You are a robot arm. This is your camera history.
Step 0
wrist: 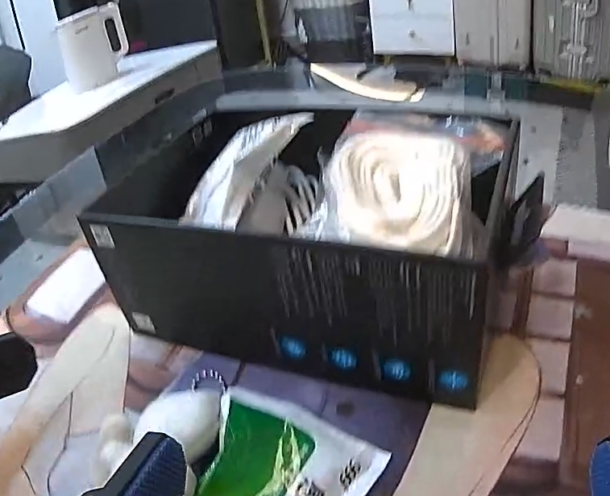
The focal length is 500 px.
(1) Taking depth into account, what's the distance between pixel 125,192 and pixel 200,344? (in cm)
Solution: approximately 8.2 cm
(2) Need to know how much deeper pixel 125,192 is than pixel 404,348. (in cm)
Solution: approximately 6.3 cm
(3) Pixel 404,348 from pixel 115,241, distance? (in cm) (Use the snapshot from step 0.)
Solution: approximately 12.9 cm
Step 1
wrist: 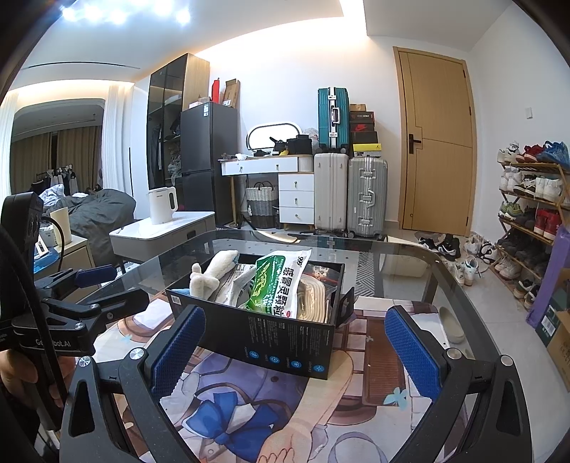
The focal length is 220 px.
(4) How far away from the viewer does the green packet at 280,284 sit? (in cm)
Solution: approximately 20.2 cm
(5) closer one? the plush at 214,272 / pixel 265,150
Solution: the plush at 214,272
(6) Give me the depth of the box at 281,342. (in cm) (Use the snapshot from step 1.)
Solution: approximately 17.7 cm
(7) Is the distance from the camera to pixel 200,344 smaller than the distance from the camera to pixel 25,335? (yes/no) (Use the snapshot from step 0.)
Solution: yes
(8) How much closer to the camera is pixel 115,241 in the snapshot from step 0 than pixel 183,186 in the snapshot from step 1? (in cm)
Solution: 209.5 cm
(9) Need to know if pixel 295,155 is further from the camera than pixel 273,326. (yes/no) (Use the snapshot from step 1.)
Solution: yes
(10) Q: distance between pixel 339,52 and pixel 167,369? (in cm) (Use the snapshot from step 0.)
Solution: approximately 207.3 cm
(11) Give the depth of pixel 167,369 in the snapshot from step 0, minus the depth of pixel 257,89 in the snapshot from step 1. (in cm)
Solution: -188.1 cm
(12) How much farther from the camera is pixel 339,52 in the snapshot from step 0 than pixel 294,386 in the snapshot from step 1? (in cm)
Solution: 189.5 cm
